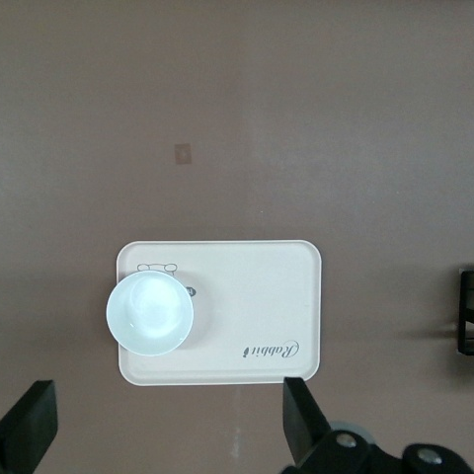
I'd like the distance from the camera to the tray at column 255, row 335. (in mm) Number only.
587
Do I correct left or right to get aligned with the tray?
right
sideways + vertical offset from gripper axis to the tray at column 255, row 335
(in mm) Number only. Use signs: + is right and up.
(101, -118)
